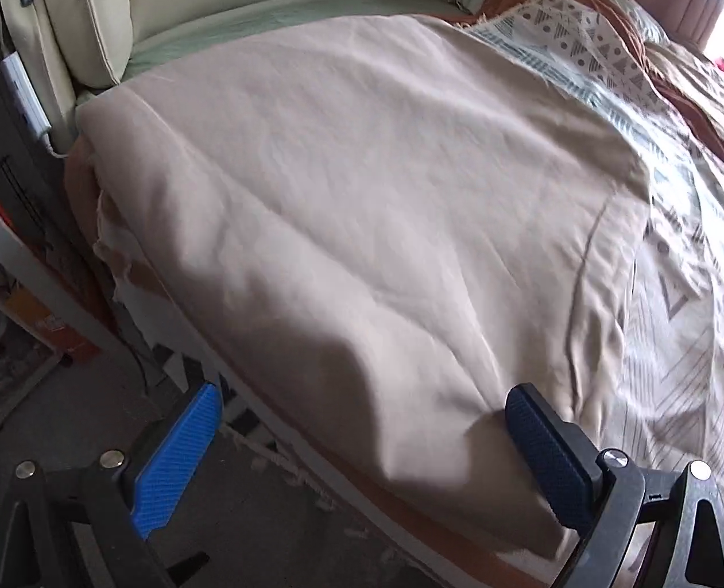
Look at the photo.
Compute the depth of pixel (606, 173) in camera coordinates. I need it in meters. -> 0.187 metres
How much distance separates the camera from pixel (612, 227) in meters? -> 0.165 metres
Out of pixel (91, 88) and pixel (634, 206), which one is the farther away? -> pixel (91, 88)
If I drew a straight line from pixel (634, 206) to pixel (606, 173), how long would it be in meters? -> 0.029 metres
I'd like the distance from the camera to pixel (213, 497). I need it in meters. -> 0.651 metres
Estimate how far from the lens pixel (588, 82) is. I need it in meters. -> 0.432 metres
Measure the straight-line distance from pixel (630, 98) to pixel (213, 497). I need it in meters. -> 1.223 metres
